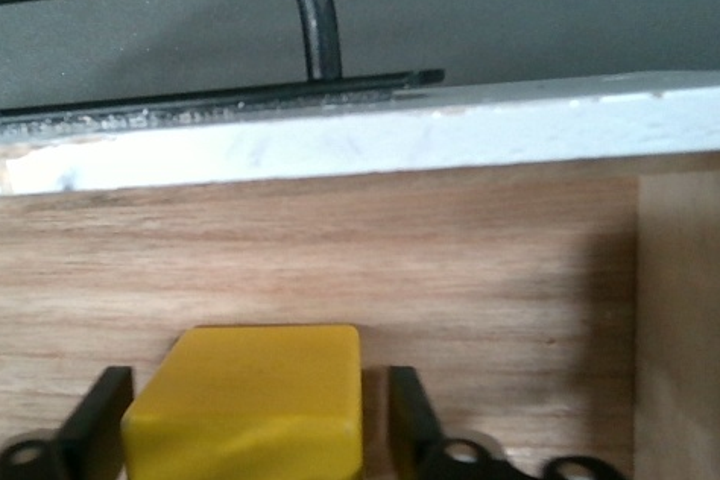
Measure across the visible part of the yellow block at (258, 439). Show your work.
Actual size ≈ 4.9 cm
Opposite edges: (123, 442), (362, 438)
Apparent size = √((362 - 123)² + (442 - 438)²) = 239 px
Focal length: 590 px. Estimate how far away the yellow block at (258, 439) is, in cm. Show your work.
Distance from the camera = focal length × actual size / apparent size = 590 × 4.9 / 239 = 12.1 cm
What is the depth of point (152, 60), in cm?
26.4
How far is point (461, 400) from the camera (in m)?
0.160
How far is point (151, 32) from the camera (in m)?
0.261
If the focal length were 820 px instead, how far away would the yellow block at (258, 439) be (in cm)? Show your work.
Distance from the camera = focal length × actual size / apparent size = 820 × 4.9 / 239 = 16.8 cm
